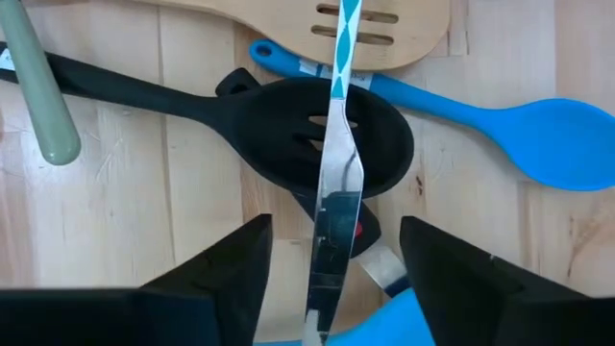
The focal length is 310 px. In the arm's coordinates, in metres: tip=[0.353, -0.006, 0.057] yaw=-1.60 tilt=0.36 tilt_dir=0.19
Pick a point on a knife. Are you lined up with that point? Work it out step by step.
Knife: pixel (331, 208)
Spot straight below the gripper: (338, 220)
Gap right in the picture ≈ -0.003 m
Gap up in the picture ≈ 0.005 m
Picture right, in the arm's axes = (cos(yaw), sin(yaw)) = (cos(-1.60), sin(-1.60)) = (-0.029, -1.000)
Picture up, in the arm's axes = (-sin(yaw), cos(yaw)) = (1.000, -0.029)
Move = gap right × picture right + gap up × picture up = -0.003 × (-0.029, -1.000) + 0.005 × (1.000, -0.029) = (0.005, 0.003) m
Goal = tip + move = (0.353, -0.006) + (0.005, 0.003) = (0.358, -0.003) m
Distance to move = √(0.005² + 0.003²) = 0.006 m
Lined up (within 0.02 m)? 0.006 < 0.02, so yes
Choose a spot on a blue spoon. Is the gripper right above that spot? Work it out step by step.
Blue spoon: pixel (538, 135)
Spot straight below the gripper: (338, 220)
Gap right in the picture ≈ 0.101 m
Gap up in the picture ≈ 0.038 m
Picture right, in the arm's axes = (cos(yaw), sin(yaw)) = (cos(-1.60), sin(-1.60)) = (-0.029, -1.000)
Picture up, in the arm's axes = (-sin(yaw), cos(yaw)) = (1.000, -0.029)
Move = gap right × picture right + gap up × picture up = 0.101 × (-0.029, -1.000) + 0.038 × (1.000, -0.029) = (0.035, -0.102) m
Goal = tip + move = (0.353, -0.006) + (0.035, -0.102) = (0.388, -0.108) m
Distance to move = √(0.035² + (-0.102)²) = 0.108 m
Lined up (within 0.02 m)? 0.108 ≥ 0.02, so no
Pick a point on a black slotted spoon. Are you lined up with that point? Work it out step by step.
Black slotted spoon: pixel (287, 130)
Spot straight below the gripper: (338, 220)
Gap right in the picture ≈ -0.024 m
Gap up in the picture ≈ 0.039 m
Picture right, in the arm's axes = (cos(yaw), sin(yaw)) = (cos(-1.60), sin(-1.60)) = (-0.029, -1.000)
Picture up, in the arm's axes = (-sin(yaw), cos(yaw)) = (1.000, -0.029)
Move = gap right × picture right + gap up × picture up = -0.024 × (-0.029, -1.000) + 0.039 × (1.000, -0.029) = (0.040, 0.023) m
Goal = tip + move = (0.353, -0.006) + (0.040, 0.023) = (0.393, 0.017) m
Distance to move = √(0.040² + 0.023²) = 0.046 m
Lined up (within 0.02 m)? 0.046 ≥ 0.02, so no
